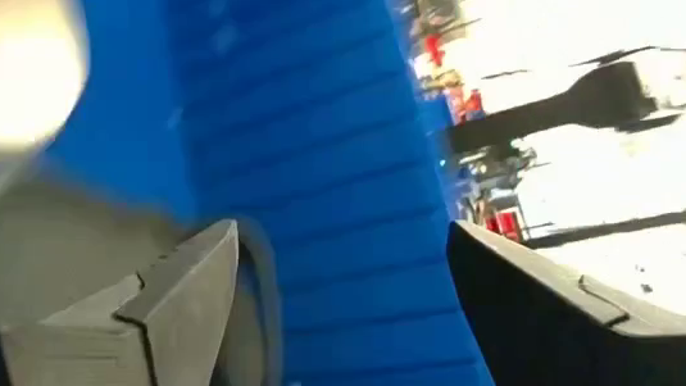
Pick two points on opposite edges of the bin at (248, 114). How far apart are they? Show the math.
True span: about 23.1 cm
Edge pixels: (63, 166), (434, 166)
Span in the image = 434 - 63 = 371 px
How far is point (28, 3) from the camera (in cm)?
15.5
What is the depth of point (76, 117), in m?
0.255
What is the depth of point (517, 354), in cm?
7.8
